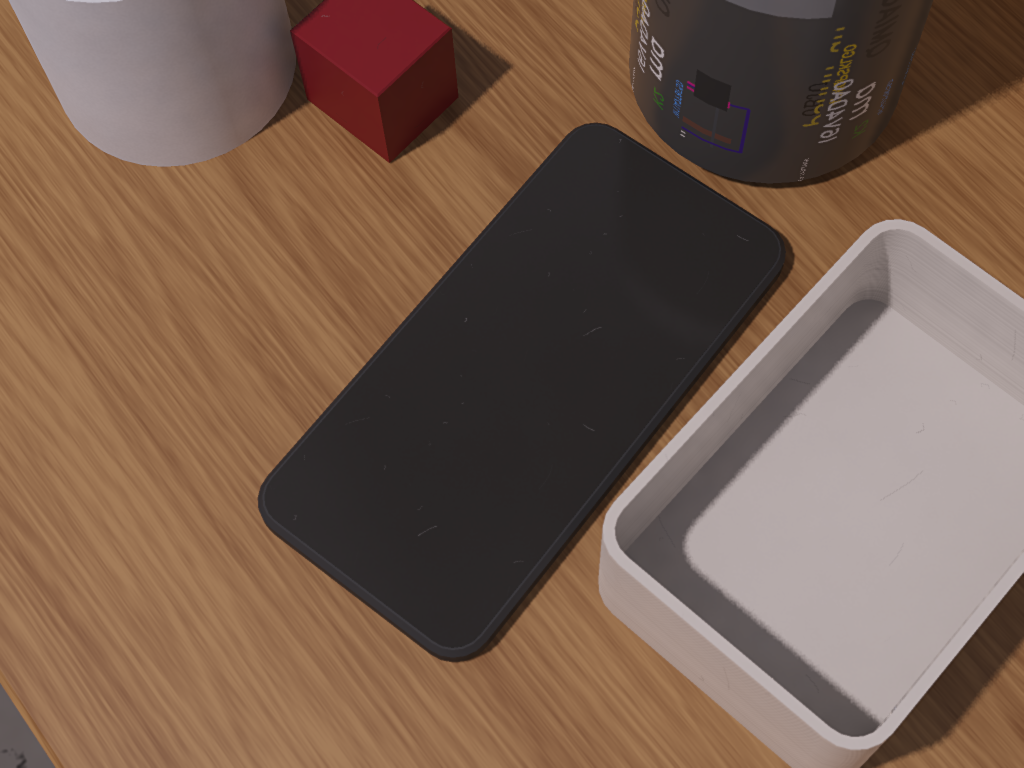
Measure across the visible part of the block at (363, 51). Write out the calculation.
Real size: about 4.7 cm
Edges: (311, 11), (442, 112)
Size in pixels = sqrt((442 - 311)^2 + (112 - 11)^2) = 165 px
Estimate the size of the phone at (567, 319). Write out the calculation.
Real size: about 14.8 cm
Edges: (351, 593), (684, 171)
Size in pixels = sqrt((684 - 351)^2 + (593 - 171)^2) = 538 px
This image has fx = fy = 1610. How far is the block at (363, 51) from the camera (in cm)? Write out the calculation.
Depth = focal length * real size / size in pixels = 1610 * 4.7 / 165 = 45.9 cm
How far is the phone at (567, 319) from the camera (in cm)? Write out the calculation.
Depth = focal length * real size / size in pixels = 1610 * 14.8 / 538 = 44.3 cm
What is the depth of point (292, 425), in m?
0.428
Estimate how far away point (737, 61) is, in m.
0.399
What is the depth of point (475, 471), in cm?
41.2
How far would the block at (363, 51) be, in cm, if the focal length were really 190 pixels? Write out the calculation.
Depth = focal length * real size / size in pixels = 190 * 4.7 / 165 = 5.4 cm
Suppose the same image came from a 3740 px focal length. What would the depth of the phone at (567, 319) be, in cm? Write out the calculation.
Depth = focal length * real size / size in pixels = 3740 * 14.8 / 538 = 102.9 cm
